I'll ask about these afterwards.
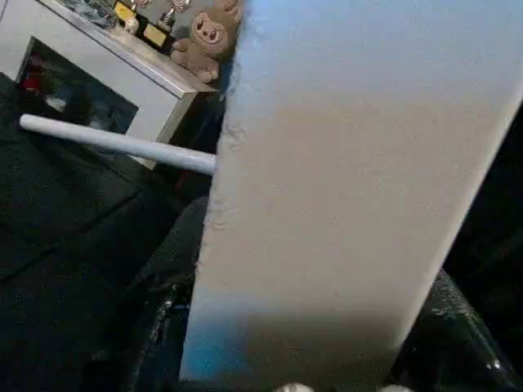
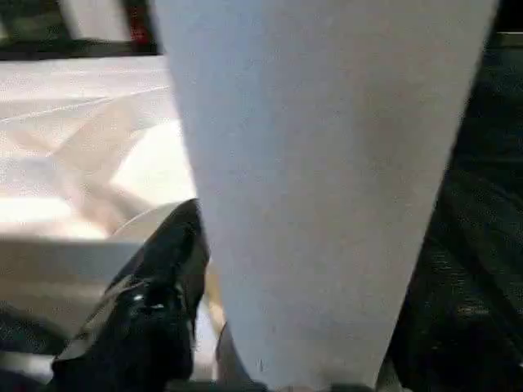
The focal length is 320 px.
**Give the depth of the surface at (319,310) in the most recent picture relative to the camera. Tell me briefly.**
Roughly 2.6 inches.

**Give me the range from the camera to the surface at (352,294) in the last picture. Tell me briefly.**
Estimated at 2.5 inches.

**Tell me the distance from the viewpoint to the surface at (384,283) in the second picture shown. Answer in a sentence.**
It's 2.4 inches away.

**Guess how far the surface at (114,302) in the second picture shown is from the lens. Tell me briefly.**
2.4 inches.

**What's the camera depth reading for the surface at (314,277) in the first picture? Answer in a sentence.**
The depth is 2.4 inches.

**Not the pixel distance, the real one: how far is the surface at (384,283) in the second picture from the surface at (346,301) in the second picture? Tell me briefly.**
Straight line: 0.3 inches.

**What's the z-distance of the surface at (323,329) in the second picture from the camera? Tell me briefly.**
2.8 inches.

